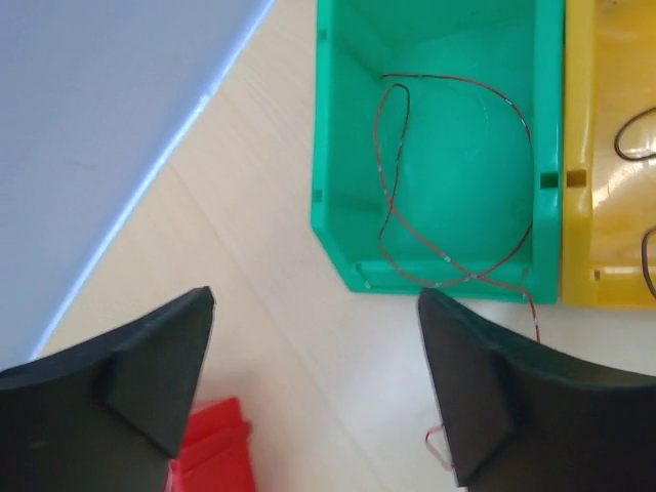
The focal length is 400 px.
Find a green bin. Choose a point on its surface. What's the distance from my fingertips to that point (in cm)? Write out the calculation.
Where the fingertips would meet: pixel (315, 295), depth ≈ 14.9 cm
Green bin: pixel (475, 183), depth ≈ 25.4 cm
Ahead = object depth − fingertip depth = 25.4 − 14.9 = 10.5 cm
Right of the fingertips ≈ 9.7 cm
Down from the fingertips ≈ -5.9 cm
Straight-line distance = √(ahead² + right² + down²) = √(10.5² + 9.7² + (-5.9)²) = 15.5 cm
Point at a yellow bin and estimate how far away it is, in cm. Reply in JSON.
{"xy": [609, 202], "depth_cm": 21.6}
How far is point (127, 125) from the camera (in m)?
0.365
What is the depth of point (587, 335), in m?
0.225
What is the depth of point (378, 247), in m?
0.273
